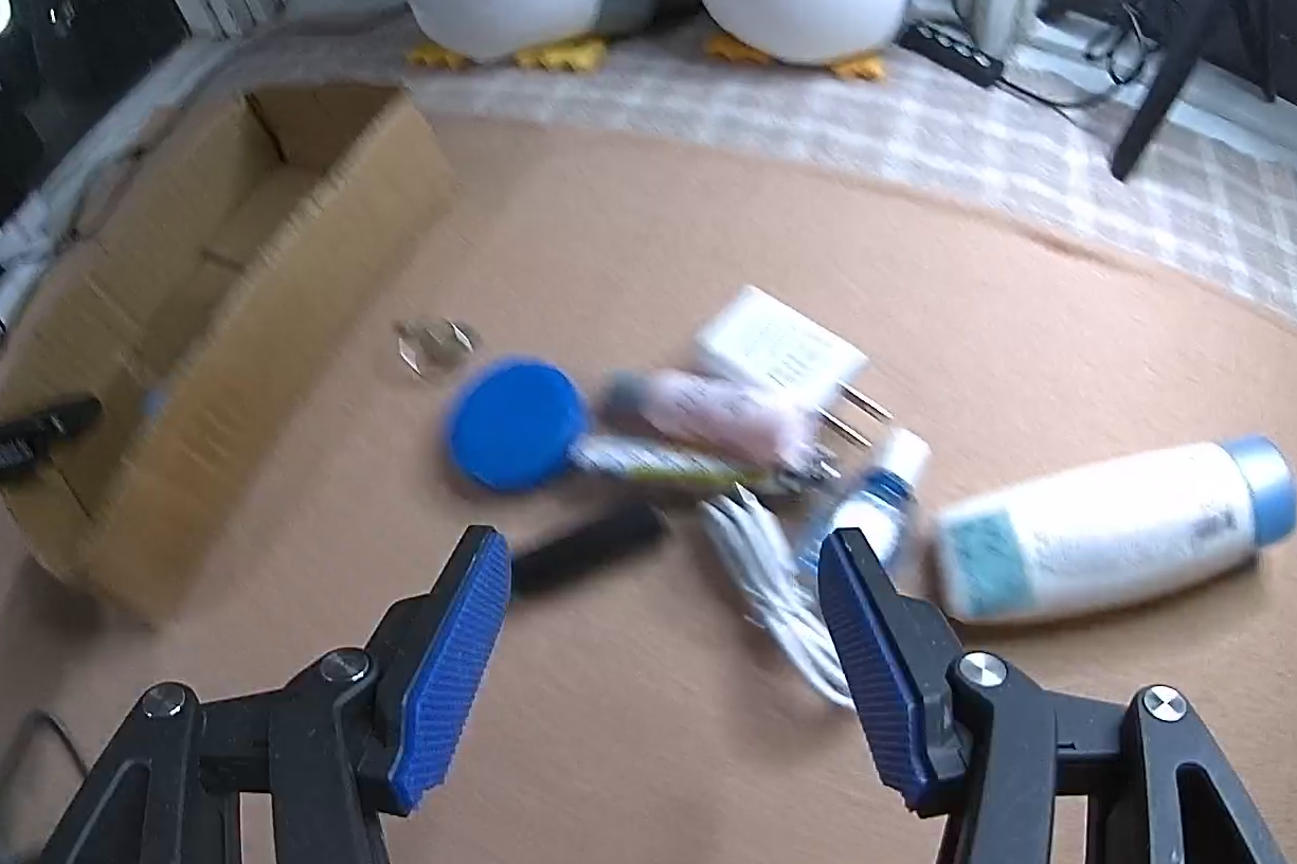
For the blue lid near (514,427) versus the white bottle near (1120,532), closer to the camera is the white bottle.
In reality, the pink bottle near (761,427) is 0.8 in wide.
Measured in 3D, the distance from the blue lid near (514,427) to the pink bottle near (761,427) is 3.4 in.
